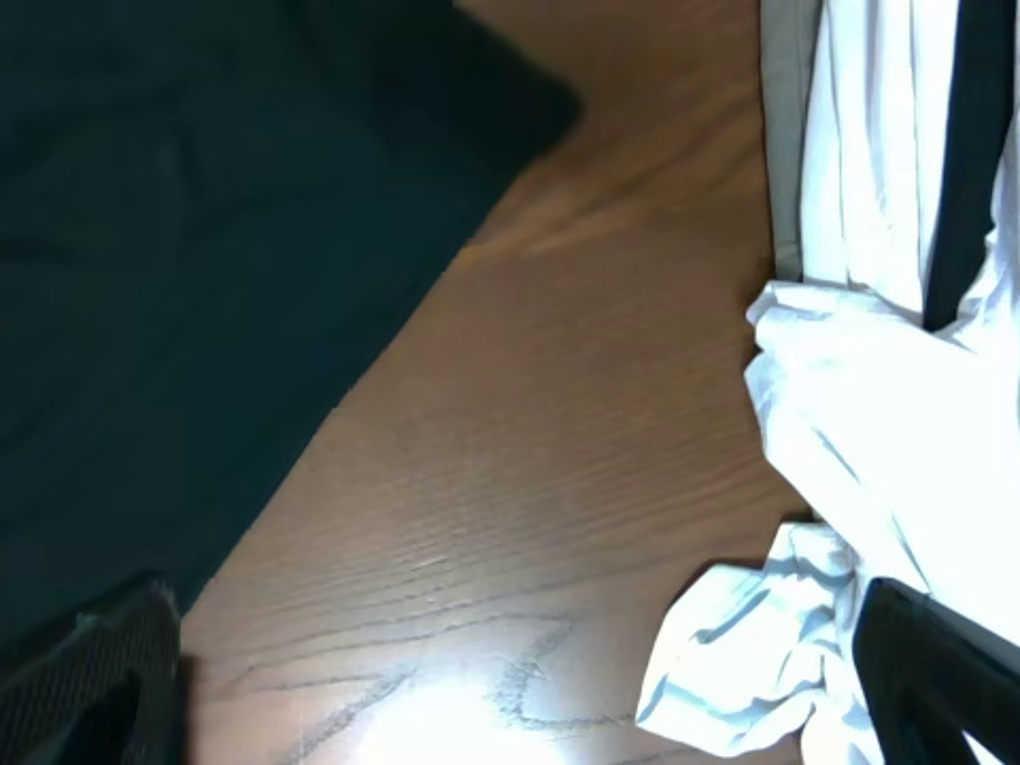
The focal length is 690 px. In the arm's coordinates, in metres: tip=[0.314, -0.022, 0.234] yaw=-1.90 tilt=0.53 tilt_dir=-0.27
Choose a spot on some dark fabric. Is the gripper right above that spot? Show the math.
Dark fabric: pixel (173, 188)
Where the gripper would land: (533, 499)
Gap right in the image ≈ -0.187 m
Gap up in the image ≈ 0.157 m
Image right, in the arm's axes = (cos(yaw), sin(yaw)) = (cos(-1.90), sin(-1.90)) = (-0.323, -0.946)
Image up, in the arm's axes = (-sin(yaw), cos(yaw)) = (0.946, -0.323)
Move = gap right × image right + gap up × image up = -0.187 × (-0.323, -0.946) + 0.157 × (0.946, -0.323) = (0.209, 0.126) m
Goal = tip + move = (0.314, -0.022) + (0.209, 0.126) = (0.523, 0.104) m
Length of the move = √(0.209² + 0.126²) = 0.244 m
Lined up (within 0.02 m)? 0.244 ≥ 0.02, so no
